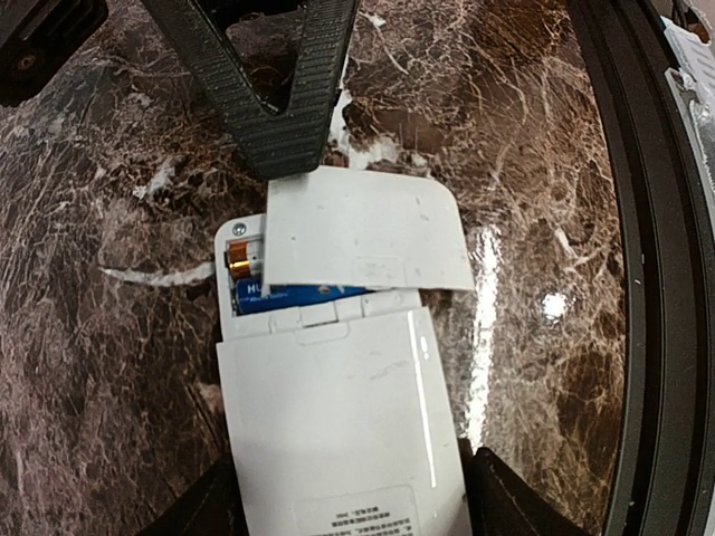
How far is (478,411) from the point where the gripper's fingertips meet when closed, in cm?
3.8

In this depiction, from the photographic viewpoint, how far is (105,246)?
0.117m

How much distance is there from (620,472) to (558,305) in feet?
0.205

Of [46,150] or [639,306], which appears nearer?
[639,306]

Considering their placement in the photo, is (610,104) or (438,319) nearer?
(438,319)

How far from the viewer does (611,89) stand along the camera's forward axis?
0.136 metres

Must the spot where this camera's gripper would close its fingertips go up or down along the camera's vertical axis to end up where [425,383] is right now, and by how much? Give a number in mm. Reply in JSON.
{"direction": "up", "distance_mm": 27}

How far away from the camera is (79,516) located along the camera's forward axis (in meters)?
0.089

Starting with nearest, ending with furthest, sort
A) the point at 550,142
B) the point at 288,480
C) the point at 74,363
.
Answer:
the point at 288,480 → the point at 74,363 → the point at 550,142

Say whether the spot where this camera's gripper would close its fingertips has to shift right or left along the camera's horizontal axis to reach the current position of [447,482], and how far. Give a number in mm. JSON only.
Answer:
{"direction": "right", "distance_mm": 21}

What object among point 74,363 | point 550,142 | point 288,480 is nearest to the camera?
point 288,480

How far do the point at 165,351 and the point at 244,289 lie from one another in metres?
0.037

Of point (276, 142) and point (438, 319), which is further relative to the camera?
point (438, 319)

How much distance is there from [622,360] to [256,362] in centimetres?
11.4

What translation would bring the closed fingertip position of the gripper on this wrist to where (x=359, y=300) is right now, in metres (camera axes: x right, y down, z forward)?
(0.000, -0.046, 0.001)

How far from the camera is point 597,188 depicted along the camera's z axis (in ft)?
0.396

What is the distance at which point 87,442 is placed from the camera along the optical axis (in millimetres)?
97

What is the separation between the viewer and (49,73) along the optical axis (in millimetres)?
101

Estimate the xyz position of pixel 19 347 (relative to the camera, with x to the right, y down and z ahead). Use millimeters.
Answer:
(-125, 30, 106)

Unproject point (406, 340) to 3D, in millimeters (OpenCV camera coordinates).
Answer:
(14, 17, 90)

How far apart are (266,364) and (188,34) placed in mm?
81

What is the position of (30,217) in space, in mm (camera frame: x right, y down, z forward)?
(-134, -22, 122)

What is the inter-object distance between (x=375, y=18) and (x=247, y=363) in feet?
0.500

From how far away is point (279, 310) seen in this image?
0.094 metres

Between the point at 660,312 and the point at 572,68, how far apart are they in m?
0.113

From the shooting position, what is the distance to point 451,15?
149mm

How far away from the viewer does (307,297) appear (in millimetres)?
94
